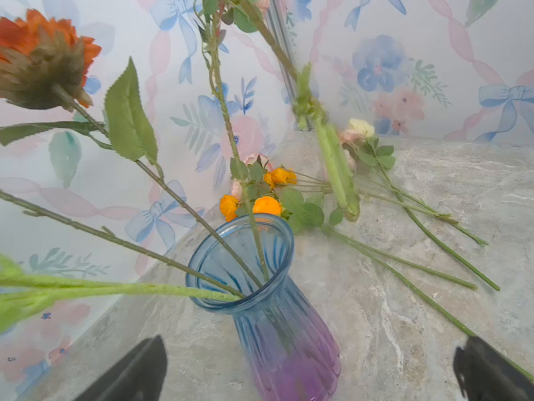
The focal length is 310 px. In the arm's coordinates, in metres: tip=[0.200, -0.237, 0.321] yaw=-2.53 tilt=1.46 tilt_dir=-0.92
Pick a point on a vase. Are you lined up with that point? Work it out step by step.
Vase: pixel (289, 346)
Going straight down, the gripper lands: below the image
Offset right in the image ~ -0.074 m
Offset up in the image ~ 0.118 m
Image right, in the arm's axes = (cos(yaw), sin(yaw)) = (cos(-2.53), sin(-2.53)) = (-0.819, -0.574)
Image up, in the arm's axes = (-sin(yaw), cos(yaw)) = (0.574, -0.819)
Move = offset right * image right + offset up * image up = -0.074 * (-0.819, -0.574) + 0.118 * (0.574, -0.819) = (0.128, -0.054) m
Goal = tip + move = (0.200, -0.237) + (0.128, -0.054) = (0.328, -0.291) m
Length of the move = sqrt(0.128**2 + (-0.054)**2) = 0.139 m
Lined up (within 0.02 m)? 0.139 >= 0.02, so no
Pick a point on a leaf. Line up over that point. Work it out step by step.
Leaf: pixel (131, 131)
Going straight down, the gripper lands: below the image
Offset right in the image ~ -0.170 m
Offset up in the image ~ 0.214 m
Image right, in the arm's axes = (cos(yaw), sin(yaw)) = (cos(-2.53), sin(-2.53)) = (-0.819, -0.574)
Image up, in the arm's axes = (-sin(yaw), cos(yaw)) = (0.574, -0.819)
Move = offset right * image right + offset up * image up = -0.170 * (-0.819, -0.574) + 0.214 * (0.574, -0.819) = (0.262, -0.078) m
Goal = tip + move = (0.200, -0.237) + (0.262, -0.078) = (0.462, -0.315) m
Length of the move = sqrt(0.262**2 + (-0.078)**2) = 0.273 m
Lined up before moving (within 0.02 m)? 0.273 >= 0.02, so no
